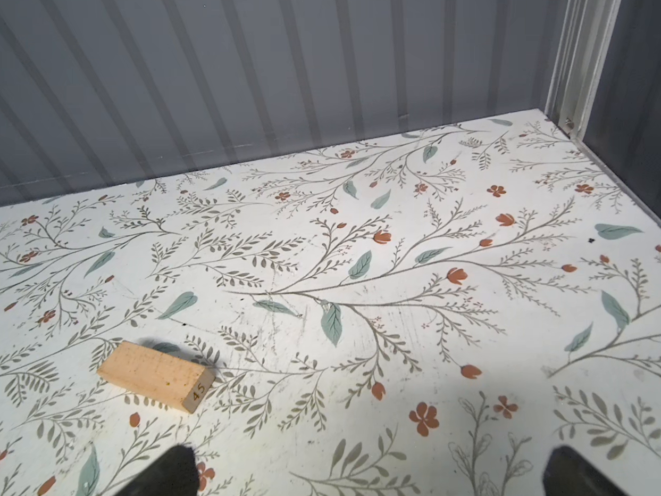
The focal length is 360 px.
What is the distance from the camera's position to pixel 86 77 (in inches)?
17.13

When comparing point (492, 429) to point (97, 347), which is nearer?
point (492, 429)

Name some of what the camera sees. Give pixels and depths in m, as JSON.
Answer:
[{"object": "tan brick", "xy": [156, 375], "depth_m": 0.242}]

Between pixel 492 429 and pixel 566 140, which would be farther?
pixel 566 140

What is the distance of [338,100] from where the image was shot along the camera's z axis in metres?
0.442

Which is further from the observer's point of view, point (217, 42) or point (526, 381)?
point (217, 42)

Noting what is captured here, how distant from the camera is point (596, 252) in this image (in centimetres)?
24.6

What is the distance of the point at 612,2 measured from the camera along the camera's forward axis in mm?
334

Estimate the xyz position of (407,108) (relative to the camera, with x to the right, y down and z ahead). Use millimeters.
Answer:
(99, -163, 446)

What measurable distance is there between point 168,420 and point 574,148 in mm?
413

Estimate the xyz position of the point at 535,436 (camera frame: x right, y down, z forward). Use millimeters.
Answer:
(109, 94, 175)

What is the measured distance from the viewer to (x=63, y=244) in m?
0.403

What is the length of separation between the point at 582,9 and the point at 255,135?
0.395m

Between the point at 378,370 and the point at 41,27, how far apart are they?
1.510ft

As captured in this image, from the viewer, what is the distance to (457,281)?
0.844ft

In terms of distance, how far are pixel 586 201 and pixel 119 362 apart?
1.236 ft

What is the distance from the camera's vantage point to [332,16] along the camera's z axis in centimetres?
38.8

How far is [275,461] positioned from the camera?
0.657 ft
